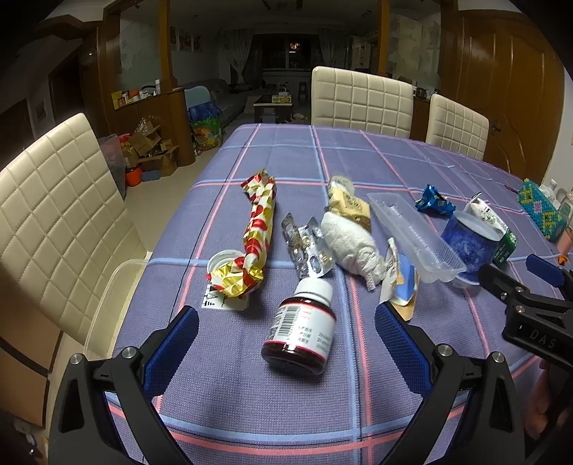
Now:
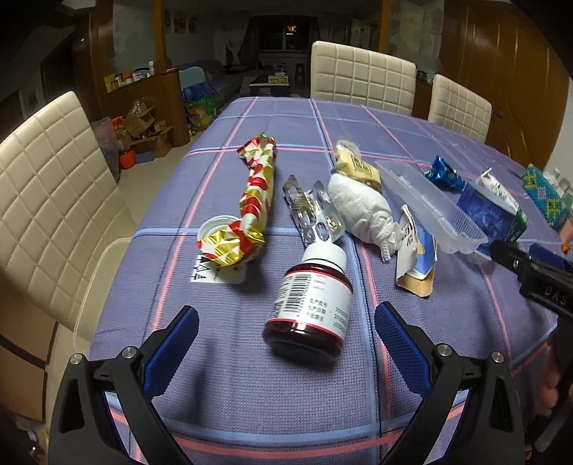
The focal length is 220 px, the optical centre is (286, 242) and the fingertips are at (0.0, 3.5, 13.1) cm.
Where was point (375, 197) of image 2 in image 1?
[361, 235]
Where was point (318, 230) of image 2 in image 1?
[312, 263]
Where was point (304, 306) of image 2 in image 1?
[293, 331]
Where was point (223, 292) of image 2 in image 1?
[229, 317]
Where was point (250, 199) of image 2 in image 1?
[251, 240]
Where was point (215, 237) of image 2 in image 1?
[222, 270]
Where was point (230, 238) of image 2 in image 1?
[235, 271]
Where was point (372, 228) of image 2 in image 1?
[358, 263]
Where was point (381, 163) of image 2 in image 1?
[374, 195]
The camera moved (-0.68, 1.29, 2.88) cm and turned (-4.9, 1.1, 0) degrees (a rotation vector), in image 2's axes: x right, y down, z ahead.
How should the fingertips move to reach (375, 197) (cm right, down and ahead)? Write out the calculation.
Same point in image 1: (361, 235)
Lens distortion: too large to triangulate
Depth by eye ≈ 16.4 cm
Right of the camera ≈ 7.1 cm
Down from the camera ≈ -3.6 cm
From the fingertips = (right, down, depth) - fingertips = (7.1, -3.6, 16.4) - (0.0, 3.5, 13.1) = (7.1, -7.1, 3.3) cm
Between the fingers? no
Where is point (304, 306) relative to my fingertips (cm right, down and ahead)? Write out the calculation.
Same point in image 1: (293, 331)
Lens distortion: small
With the camera's turn undone = (293, 331) rotated by (4.9, -1.1, 0) degrees = (289, 310)
Disparity in x = 289 - 304 = -15 px
Pixels from centre = 289 - 286 = 3 px
Depth = (focal length · move right - pixels from centre · move ahead) / disparity = (220 · (-0.68) - 3 · 2.88) / (-15) = (-149.6 - 8.64) / (-15) = -158.24 / (-15) = 10.5 cm
Right of the camera = (x - centre x) · depth / focal length = (304 - 286) · 10.5 / 220 = 0.9 cm
Down from the camera = (y - centre y) · depth / focal length = (306 - 242) · 10.5 / 220 = 3.1 cm
From the fingertips = (right, down, depth) - fingertips = (0.9, 3.1, 10.5) - (0.0, 3.5, 13.1) = (0.9, -0.4, -2.6) cm
Between the fingers? yes
